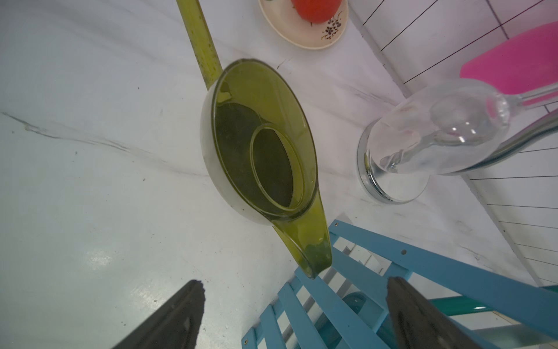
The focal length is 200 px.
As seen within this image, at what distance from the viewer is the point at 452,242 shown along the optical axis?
405 mm

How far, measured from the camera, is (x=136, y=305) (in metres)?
0.241

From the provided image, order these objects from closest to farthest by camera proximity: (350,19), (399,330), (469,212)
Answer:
(399,330) < (350,19) < (469,212)

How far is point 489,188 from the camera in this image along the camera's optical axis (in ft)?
1.355

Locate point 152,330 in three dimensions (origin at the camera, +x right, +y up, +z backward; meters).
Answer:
(-0.043, -0.047, -0.063)

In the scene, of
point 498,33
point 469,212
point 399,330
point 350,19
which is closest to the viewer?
point 399,330

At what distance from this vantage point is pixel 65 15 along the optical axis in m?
0.233

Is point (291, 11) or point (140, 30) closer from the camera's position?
point (140, 30)

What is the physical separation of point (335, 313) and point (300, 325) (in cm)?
5.0

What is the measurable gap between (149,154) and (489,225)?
68.3 cm

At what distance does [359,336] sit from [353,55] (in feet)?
1.274

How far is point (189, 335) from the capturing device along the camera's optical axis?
3.18 inches

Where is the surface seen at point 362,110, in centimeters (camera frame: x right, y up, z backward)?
(14.4, 11.0, -36.1)

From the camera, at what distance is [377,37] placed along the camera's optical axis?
37.3 centimetres

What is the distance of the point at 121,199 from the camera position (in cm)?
24.0

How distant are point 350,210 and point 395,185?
0.324ft

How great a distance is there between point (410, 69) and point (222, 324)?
0.513 m

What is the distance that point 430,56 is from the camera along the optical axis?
1.105 feet

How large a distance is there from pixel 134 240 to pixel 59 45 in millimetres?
233

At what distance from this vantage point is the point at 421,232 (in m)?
0.381

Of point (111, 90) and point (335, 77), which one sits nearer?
point (111, 90)

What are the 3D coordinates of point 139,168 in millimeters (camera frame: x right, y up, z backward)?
(-184, 7, -248)

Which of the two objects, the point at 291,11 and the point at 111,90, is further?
the point at 291,11
